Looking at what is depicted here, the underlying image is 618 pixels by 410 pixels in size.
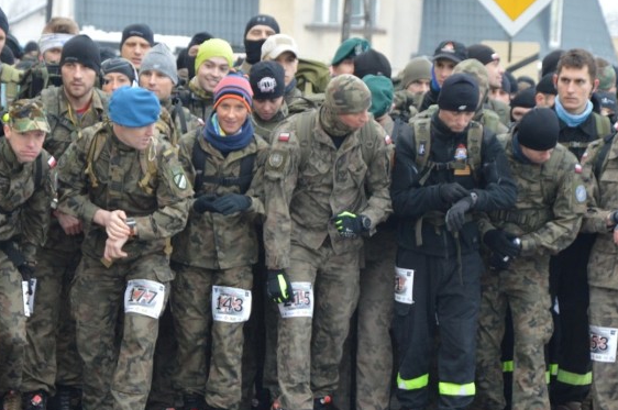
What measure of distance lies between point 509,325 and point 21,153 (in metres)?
3.87

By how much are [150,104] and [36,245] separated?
1242 millimetres

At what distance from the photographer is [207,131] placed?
15288 millimetres

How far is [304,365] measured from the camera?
1533cm

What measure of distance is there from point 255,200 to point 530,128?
1.77 metres

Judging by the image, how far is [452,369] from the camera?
15155mm

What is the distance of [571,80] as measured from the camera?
16125 mm

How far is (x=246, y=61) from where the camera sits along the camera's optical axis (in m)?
18.6

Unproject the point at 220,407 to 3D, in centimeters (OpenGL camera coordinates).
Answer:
(-56, -128, -1522)

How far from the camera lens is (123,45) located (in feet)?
61.7

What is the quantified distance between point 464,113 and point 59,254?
2.76 metres

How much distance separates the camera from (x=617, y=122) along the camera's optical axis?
16.6 meters

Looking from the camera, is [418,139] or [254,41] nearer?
[418,139]

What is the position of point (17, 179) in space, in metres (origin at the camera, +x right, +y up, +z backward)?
(-1.71, 0.15, -14.14)

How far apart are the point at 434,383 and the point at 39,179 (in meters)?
3.48

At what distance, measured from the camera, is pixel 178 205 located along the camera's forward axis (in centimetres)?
1458

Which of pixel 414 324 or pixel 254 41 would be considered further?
pixel 254 41

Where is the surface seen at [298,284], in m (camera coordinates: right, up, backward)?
(-0.07, -0.50, -15.35)

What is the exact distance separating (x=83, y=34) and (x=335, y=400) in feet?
9.84

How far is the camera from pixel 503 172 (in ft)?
49.7
